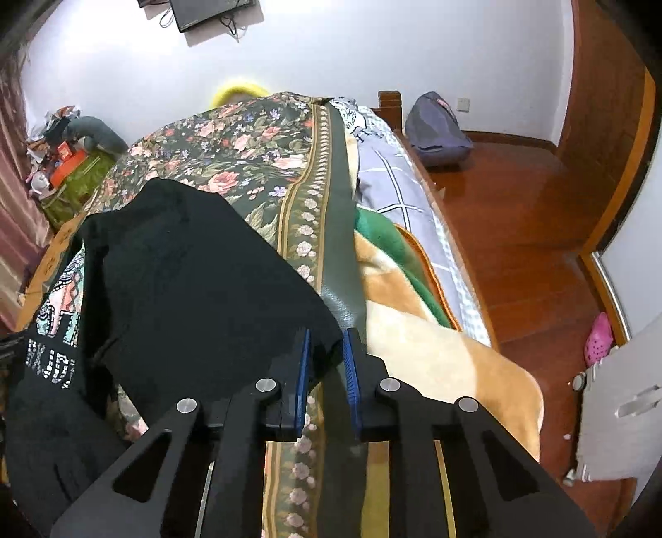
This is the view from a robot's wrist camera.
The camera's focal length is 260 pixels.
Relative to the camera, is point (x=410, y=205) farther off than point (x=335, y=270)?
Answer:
yes
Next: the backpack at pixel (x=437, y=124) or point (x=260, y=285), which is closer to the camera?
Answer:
point (x=260, y=285)
